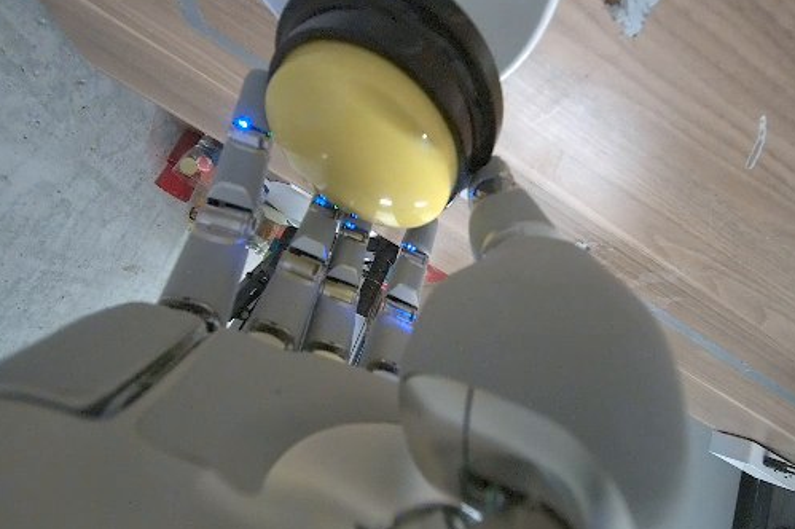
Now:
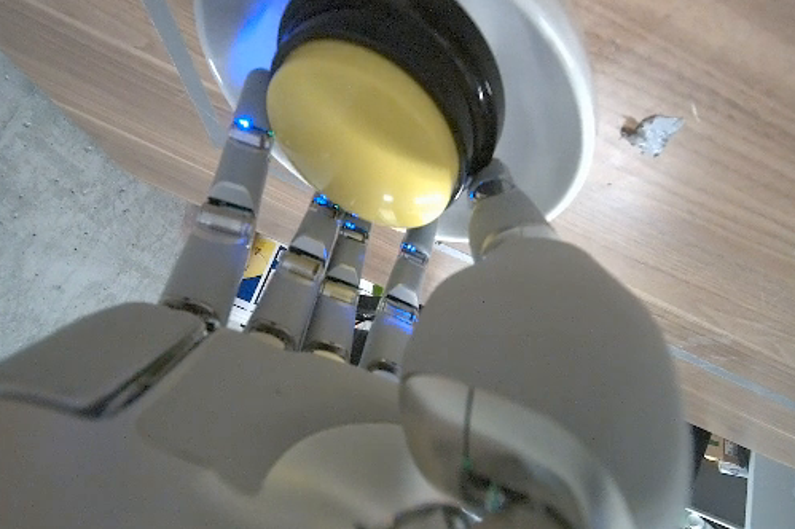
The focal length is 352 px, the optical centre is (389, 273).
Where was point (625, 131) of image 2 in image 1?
[608, 2]
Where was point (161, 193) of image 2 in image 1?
[126, 98]
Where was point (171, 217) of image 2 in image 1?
[136, 128]
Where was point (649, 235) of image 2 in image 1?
[617, 144]
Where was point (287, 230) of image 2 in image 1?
hidden
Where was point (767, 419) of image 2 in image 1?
[697, 372]
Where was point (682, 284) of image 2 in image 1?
[641, 207]
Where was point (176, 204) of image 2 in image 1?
[142, 115]
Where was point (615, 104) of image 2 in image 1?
out of view
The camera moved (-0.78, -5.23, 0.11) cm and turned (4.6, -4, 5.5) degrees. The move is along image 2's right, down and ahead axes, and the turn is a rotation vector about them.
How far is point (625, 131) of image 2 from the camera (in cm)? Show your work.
Match in image 1: (608, 2)
Lens distortion: small, but non-square pixels can throw off triangulation
Estimated depth ≈ 16.7 cm
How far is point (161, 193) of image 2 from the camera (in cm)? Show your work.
Match in image 1: (126, 98)
Lens distortion: small, but non-square pixels can throw off triangulation
Estimated depth ≈ 70.1 cm
